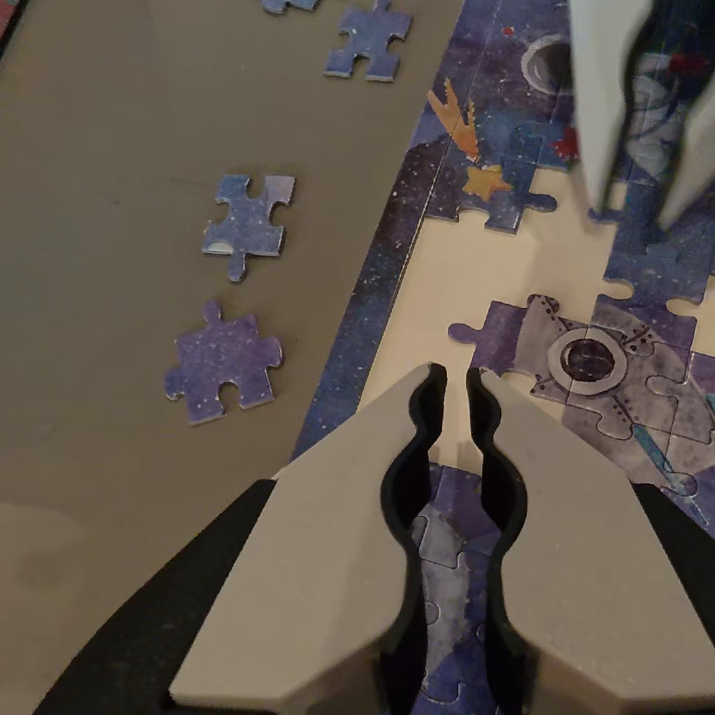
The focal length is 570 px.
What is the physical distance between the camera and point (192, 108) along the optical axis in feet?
0.80

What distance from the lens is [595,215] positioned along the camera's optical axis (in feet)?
0.61

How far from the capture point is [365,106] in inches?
8.89

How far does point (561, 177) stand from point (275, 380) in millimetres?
116

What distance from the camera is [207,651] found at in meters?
0.07

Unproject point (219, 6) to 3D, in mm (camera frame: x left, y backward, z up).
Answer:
(49, -263, 135)

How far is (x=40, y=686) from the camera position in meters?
0.17

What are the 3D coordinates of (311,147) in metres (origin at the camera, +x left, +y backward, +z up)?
(0.012, -0.223, 0.072)

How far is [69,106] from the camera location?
10.13 inches

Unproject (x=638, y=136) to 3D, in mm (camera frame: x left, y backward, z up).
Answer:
(-98, -193, 74)

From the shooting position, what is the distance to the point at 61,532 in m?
0.18

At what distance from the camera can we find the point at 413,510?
0.10 meters

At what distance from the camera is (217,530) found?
90mm
